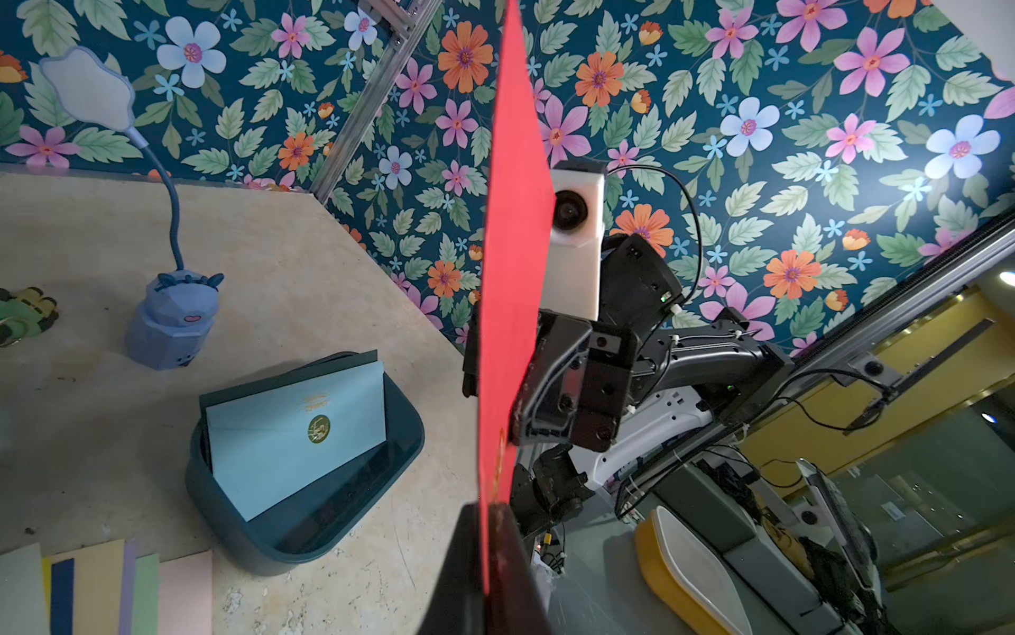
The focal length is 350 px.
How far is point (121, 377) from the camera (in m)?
0.35
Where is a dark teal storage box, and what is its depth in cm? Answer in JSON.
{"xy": [301, 527], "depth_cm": 37.2}
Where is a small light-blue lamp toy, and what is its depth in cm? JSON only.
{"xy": [174, 318], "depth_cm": 34.4}
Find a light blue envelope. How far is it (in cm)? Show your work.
Pixel: (294, 431)
Edge pixels: (288, 385), (314, 480)
Size in the image = √((314 - 288)² + (480 - 385)²) = 98 px
True size ≈ 11.3 cm
Distance = focal length × true size / size in the image = 350 × 11.3 / 98 = 40.4 cm
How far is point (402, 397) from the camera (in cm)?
50.5
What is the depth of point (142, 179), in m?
0.55
